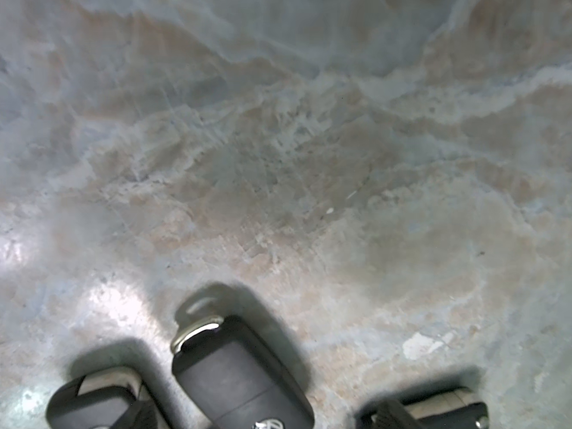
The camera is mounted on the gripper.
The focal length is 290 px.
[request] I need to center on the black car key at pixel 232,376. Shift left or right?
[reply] My answer: left.
